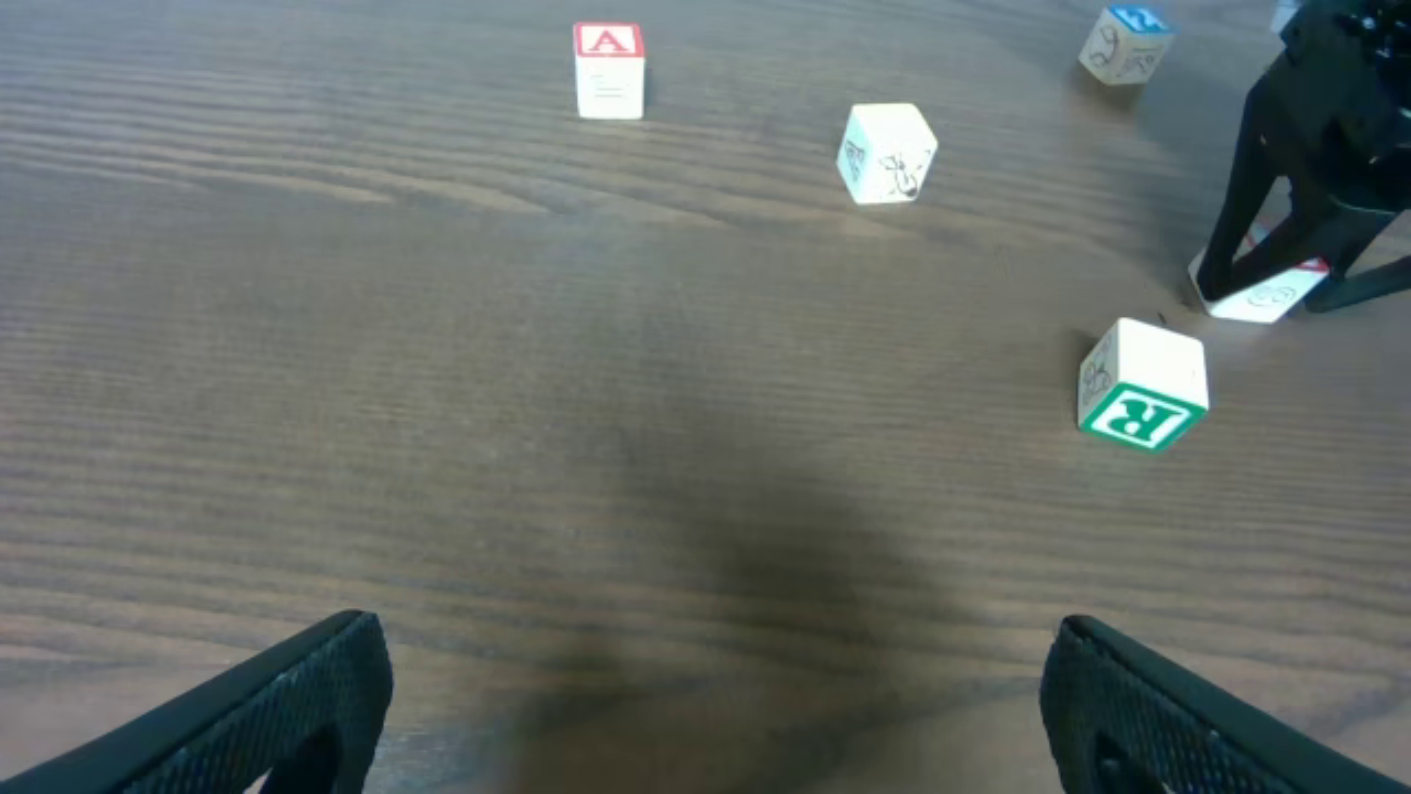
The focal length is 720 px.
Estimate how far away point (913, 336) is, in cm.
27.4
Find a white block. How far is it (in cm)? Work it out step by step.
Position in the image: (609, 47)
Opposite edges: (576, 70), (642, 70)
Span in pixels = 642 - 576 = 66 px
Real span ≈ 2.9 cm
Distance = focal length × real span / span in pixels = 720 × 2.9 / 66 = 31.6 cm
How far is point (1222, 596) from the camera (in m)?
0.22
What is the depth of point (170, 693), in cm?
17.8
